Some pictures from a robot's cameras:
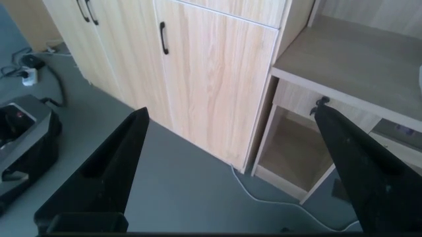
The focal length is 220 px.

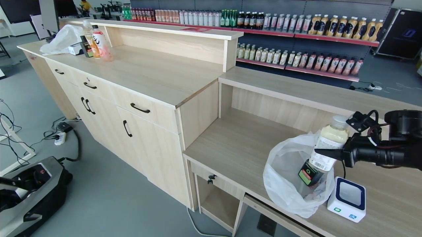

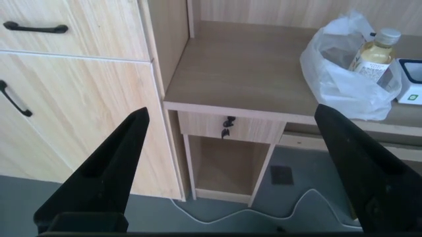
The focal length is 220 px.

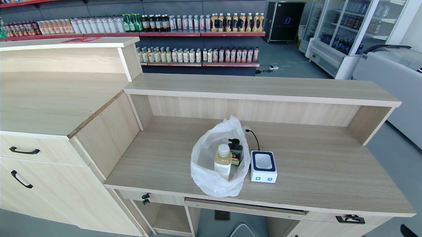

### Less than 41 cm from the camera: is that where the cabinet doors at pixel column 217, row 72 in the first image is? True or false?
False

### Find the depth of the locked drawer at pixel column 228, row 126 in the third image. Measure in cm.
54.2 cm

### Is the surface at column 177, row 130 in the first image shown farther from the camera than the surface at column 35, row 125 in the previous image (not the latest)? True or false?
True

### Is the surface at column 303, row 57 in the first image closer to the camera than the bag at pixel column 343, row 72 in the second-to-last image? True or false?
False

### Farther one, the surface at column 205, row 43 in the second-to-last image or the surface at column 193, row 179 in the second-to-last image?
The surface at column 193, row 179 in the second-to-last image

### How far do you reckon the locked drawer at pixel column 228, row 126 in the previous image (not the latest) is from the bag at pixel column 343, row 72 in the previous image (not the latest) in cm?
27.3 cm

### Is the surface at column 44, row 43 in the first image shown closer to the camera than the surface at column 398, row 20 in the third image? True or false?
False

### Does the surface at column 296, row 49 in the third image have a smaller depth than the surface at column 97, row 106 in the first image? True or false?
True

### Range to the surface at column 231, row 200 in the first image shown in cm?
100.7 cm

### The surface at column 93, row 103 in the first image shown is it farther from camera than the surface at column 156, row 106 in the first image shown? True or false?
True

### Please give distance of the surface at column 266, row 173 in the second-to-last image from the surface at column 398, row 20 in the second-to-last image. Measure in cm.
78.2 cm

